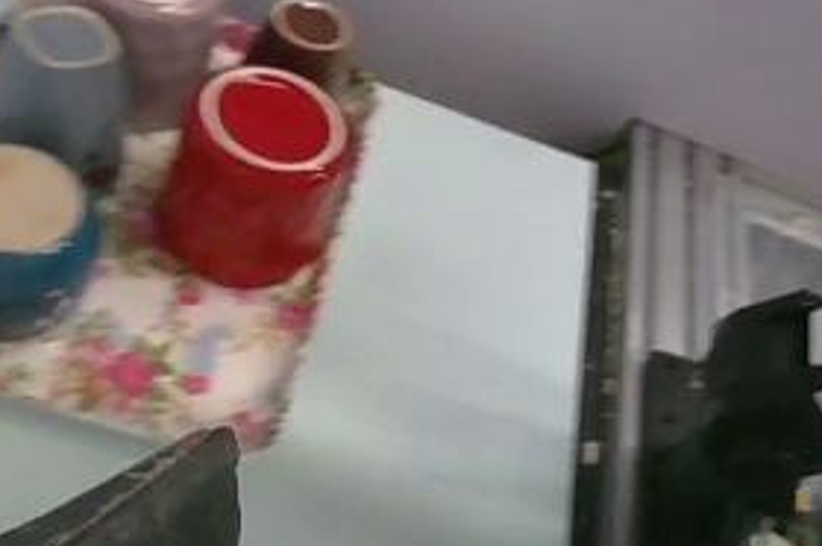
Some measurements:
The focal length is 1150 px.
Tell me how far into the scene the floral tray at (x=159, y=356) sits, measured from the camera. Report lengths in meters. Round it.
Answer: Roughly 0.57 meters.
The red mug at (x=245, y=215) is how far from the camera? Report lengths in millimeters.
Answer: That's 571 millimeters.
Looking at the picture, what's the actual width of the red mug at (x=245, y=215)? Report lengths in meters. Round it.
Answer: 0.08 meters, roughly.
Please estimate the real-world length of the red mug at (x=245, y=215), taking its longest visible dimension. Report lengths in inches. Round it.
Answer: Approximately 5 inches.
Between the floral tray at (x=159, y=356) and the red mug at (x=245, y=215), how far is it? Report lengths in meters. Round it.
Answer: Roughly 0.08 meters in a straight line.
